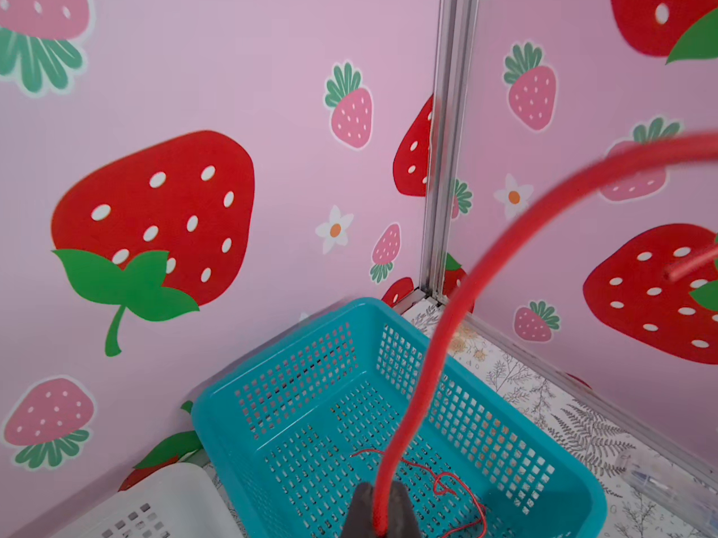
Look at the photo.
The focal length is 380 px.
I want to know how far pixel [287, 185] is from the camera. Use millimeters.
441mm
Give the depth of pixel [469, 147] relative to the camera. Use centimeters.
56.1cm
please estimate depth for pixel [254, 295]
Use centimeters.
46.9cm
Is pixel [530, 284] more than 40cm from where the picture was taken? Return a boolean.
true
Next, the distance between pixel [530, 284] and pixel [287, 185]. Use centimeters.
38.8cm
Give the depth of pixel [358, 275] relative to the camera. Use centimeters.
59.0cm
